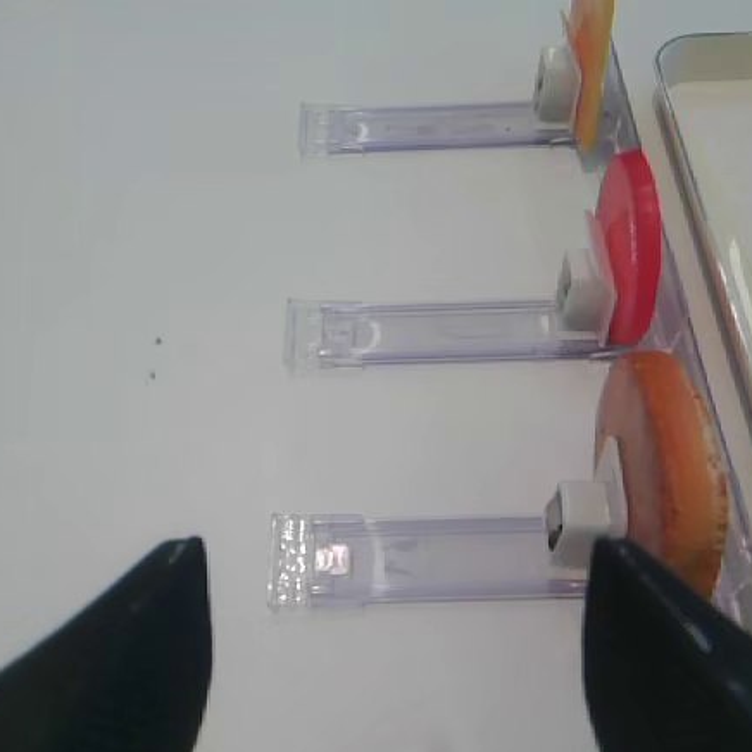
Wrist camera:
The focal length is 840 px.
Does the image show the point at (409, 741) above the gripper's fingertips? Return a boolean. false
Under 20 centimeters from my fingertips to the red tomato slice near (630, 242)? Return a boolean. false
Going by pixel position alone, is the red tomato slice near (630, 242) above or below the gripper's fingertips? above
